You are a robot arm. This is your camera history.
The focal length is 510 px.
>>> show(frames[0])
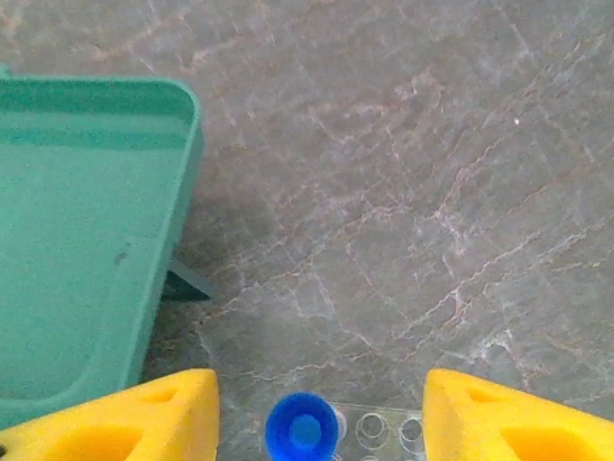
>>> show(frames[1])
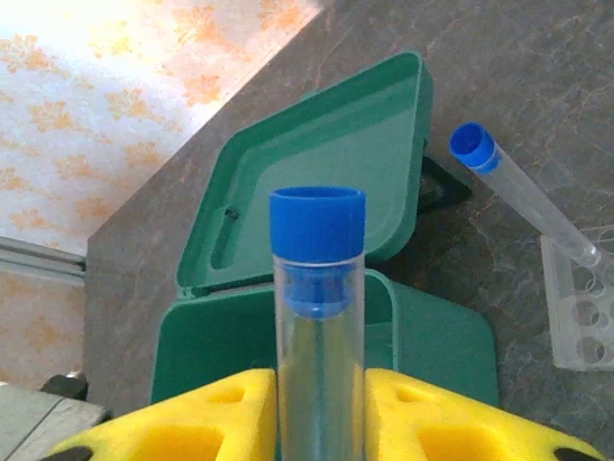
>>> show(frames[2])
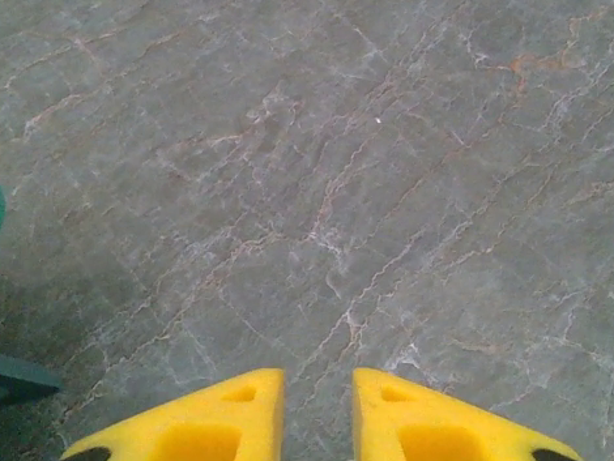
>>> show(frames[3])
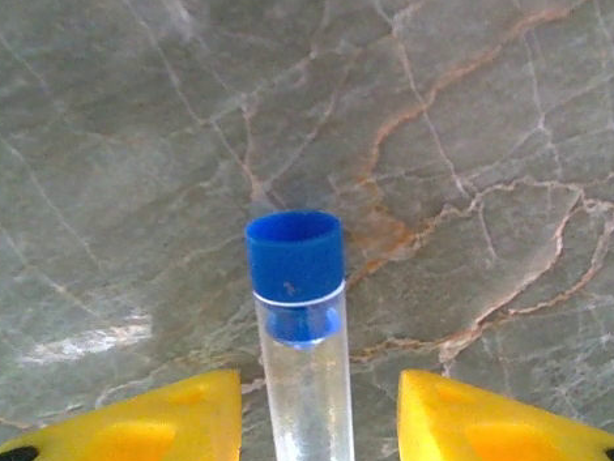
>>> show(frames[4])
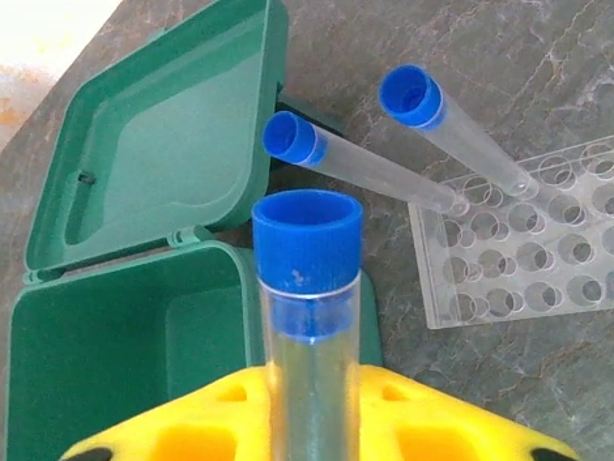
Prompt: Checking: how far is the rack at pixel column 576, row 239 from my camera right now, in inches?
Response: about 9.9 inches

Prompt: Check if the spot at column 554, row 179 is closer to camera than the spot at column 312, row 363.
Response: no

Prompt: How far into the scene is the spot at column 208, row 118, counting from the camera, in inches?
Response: about 12.9 inches

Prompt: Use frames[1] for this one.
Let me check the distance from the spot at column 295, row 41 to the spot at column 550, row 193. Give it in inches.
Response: about 14.3 inches

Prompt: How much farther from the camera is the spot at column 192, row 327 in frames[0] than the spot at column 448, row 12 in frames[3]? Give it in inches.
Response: 8.0 inches

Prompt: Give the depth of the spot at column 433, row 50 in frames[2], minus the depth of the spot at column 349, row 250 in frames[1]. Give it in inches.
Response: 8.2 inches

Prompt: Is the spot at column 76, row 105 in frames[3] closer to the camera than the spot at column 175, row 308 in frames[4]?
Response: yes

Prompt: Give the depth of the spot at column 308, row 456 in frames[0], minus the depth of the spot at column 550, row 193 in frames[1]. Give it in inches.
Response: -9.0 inches

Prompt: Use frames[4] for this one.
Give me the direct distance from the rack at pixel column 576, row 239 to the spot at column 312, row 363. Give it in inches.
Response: about 9.0 inches

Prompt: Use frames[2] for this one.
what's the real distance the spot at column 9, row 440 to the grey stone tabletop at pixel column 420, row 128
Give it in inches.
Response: about 9.8 inches

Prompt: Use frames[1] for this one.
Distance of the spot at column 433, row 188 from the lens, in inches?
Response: about 14.7 inches

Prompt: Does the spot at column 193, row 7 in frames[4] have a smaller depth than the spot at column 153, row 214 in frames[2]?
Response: no

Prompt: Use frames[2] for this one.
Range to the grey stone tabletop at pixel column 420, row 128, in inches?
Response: about 10.8 inches

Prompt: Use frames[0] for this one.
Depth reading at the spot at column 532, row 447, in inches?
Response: about 2.9 inches

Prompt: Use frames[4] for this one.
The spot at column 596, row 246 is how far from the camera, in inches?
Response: about 9.6 inches

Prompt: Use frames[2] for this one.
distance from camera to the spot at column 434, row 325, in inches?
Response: about 9.3 inches

